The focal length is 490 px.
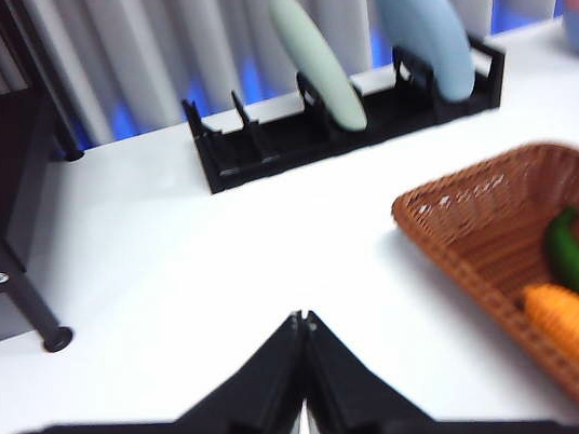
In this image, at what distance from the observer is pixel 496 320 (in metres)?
0.330

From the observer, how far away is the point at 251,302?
0.459 meters

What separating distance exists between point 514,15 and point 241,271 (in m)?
0.754

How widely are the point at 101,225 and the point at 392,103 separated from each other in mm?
422

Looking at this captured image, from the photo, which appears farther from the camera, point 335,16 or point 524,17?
point 524,17

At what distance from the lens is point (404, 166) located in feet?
1.964

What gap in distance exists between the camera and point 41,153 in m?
0.575

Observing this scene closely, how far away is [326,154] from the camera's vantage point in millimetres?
637

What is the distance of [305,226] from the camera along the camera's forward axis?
1.761ft

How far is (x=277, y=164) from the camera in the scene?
2.052 feet

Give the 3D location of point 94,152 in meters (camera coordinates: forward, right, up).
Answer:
(0.769, -0.299, 0.099)

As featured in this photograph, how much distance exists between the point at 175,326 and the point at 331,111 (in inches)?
12.41

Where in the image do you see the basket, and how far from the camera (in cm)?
(489,228), 47.5 cm

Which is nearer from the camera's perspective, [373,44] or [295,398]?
[295,398]

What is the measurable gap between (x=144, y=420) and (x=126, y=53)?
54.5 centimetres

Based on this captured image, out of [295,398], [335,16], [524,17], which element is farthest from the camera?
[524,17]

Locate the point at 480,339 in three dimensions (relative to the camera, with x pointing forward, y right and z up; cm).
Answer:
(38.6, 15.2, -9.8)

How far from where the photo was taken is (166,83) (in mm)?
771
